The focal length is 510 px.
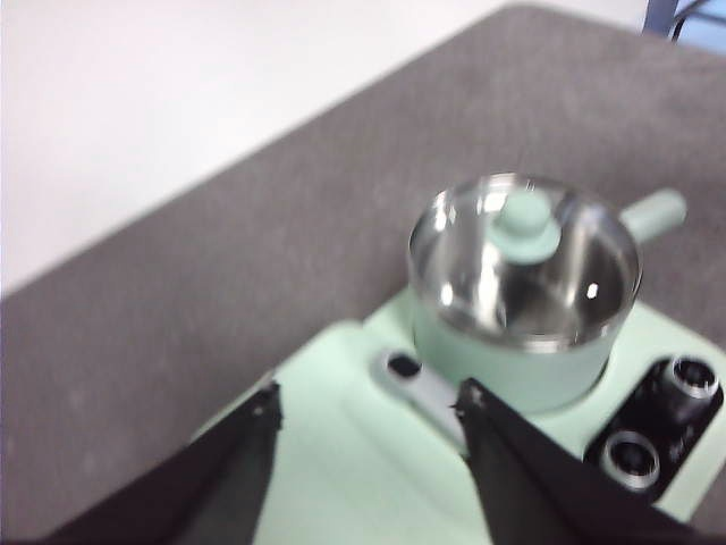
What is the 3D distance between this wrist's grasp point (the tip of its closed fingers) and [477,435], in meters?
0.027

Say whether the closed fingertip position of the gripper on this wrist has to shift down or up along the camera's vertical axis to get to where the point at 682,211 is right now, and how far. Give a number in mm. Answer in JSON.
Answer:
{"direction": "up", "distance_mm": 80}

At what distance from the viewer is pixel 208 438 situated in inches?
3.67

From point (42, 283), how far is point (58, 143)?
6.45 inches

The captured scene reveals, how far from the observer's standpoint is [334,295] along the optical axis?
549mm

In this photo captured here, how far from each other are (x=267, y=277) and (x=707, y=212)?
0.499 metres

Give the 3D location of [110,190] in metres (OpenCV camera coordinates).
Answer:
(-0.315, -0.100, 0.625)

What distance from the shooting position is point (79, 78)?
54.2 centimetres

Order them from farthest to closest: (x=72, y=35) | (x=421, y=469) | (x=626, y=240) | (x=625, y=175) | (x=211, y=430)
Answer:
(x=625, y=175) > (x=72, y=35) > (x=626, y=240) > (x=421, y=469) > (x=211, y=430)

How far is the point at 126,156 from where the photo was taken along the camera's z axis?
61.7 cm

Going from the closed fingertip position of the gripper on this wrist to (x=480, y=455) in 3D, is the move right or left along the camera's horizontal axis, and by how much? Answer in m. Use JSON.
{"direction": "right", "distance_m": 0.021}

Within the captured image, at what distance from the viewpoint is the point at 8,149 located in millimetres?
527

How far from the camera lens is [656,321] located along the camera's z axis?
42.4 cm

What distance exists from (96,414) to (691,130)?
30.48 inches

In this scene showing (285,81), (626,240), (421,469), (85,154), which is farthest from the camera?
(285,81)

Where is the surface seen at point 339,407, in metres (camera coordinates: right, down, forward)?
(-0.022, 0.093, 0.359)

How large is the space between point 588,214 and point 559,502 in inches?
13.69

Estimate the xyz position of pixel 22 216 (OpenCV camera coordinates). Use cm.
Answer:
(-38.4, -6.2, 56.9)

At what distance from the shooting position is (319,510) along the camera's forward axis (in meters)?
0.315

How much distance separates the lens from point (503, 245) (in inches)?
13.69

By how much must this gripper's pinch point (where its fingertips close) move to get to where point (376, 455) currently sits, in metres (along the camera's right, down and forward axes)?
(0.002, 0.088, 0.209)

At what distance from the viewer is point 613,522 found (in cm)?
6.8

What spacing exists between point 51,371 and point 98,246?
0.586 ft

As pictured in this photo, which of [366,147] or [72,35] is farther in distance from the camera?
[366,147]

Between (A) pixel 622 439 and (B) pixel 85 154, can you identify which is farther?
(B) pixel 85 154

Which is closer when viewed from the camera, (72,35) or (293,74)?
(72,35)

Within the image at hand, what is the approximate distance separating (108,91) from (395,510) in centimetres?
52.3
